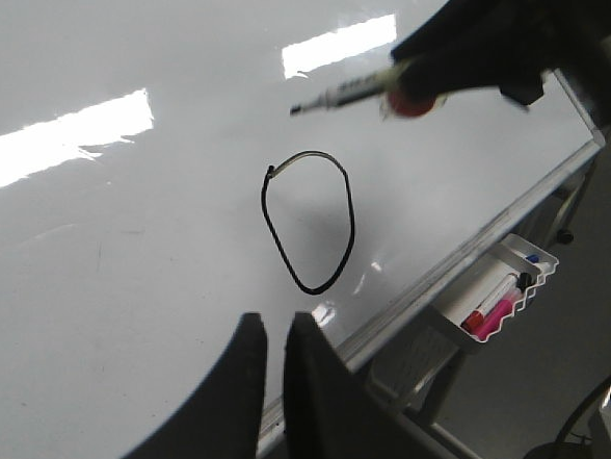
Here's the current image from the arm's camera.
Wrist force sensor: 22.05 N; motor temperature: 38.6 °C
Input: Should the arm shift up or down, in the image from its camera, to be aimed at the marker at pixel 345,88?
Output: up
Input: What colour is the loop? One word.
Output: Black
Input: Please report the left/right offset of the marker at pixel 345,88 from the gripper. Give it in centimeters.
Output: right: 4.4 cm
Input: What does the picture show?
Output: A pale, shiny surface with a dark loop on it, a blurry pen-like object held above it, and a small tray of pens or markers off to the right.
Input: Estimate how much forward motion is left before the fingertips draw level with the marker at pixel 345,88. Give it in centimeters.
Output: about 21.7 cm
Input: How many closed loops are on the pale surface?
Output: Just one
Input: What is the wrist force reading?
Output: 22.05 N
